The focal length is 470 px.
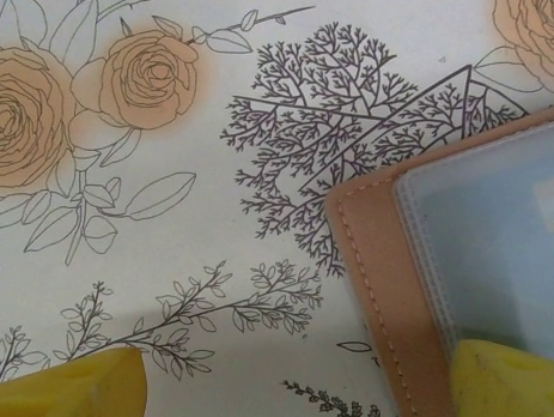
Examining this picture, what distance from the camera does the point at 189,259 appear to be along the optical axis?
11.8 cm

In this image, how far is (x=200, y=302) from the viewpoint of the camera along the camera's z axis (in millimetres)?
117

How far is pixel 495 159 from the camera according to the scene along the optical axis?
0.318 ft

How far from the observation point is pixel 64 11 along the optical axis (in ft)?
0.41

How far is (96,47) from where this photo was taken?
0.405ft

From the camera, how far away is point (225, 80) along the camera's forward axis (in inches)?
4.63

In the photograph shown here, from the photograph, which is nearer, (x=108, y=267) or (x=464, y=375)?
(x=464, y=375)

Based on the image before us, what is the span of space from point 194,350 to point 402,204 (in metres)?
0.06

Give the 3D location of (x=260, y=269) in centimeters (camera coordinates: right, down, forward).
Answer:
(-0.4, 1.5, 11.5)

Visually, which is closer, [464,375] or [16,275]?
[464,375]

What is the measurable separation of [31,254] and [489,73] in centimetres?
12.4

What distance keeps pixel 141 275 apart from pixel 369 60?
0.256 feet

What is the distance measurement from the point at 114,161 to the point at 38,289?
0.04 metres

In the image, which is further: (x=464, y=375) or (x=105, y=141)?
(x=105, y=141)

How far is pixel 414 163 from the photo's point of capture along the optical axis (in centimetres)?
10.4

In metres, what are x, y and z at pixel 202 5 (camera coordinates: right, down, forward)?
(-0.019, -0.052, 0.119)

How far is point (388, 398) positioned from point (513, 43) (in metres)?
0.09

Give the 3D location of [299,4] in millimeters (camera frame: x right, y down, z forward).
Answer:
(6, -51, 115)

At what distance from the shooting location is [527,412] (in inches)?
2.56

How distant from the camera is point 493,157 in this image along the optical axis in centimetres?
9.7
